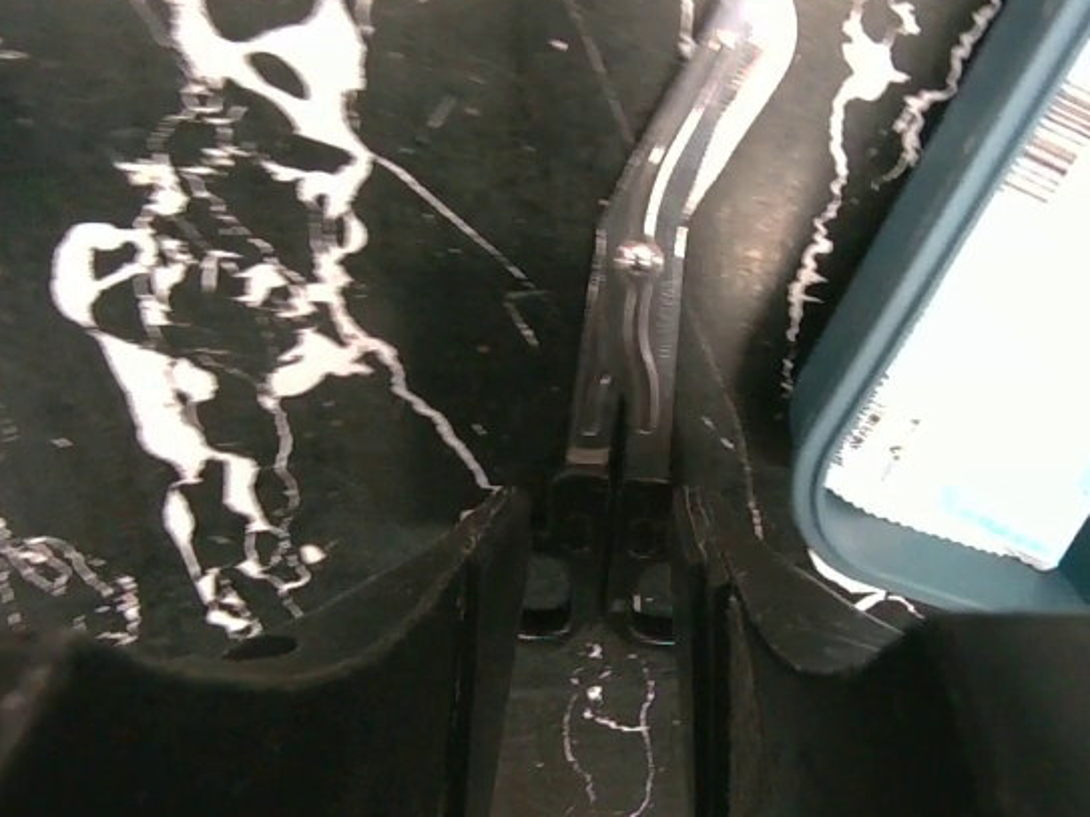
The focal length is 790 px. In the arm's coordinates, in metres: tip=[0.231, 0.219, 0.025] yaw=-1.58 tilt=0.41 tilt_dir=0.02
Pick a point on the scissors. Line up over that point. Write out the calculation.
Scissors: at (611, 490)
Where the gripper would land: (600, 482)
Offset right in the image: about 0.002 m
Offset up in the image: about -0.003 m
Image right, in the arm's axes = (cos(yaw), sin(yaw)) = (cos(-1.58), sin(-1.58)) = (-0.009, -1.000)
Image up, in the arm's axes = (-sin(yaw), cos(yaw)) = (1.000, -0.009)
Move = offset right * image right + offset up * image up = 0.002 * (-0.009, -1.000) + (-0.003) * (1.000, -0.009) = (-0.003, -0.002) m
Goal = tip + move = (0.231, 0.219) + (-0.003, -0.002) = (0.228, 0.217) m
Distance to move = sqrt((-0.003)^2 + (-0.002)^2) = 0.004 m
Already lined up (within 0.02 m)? 0.004 < 0.02, so yes
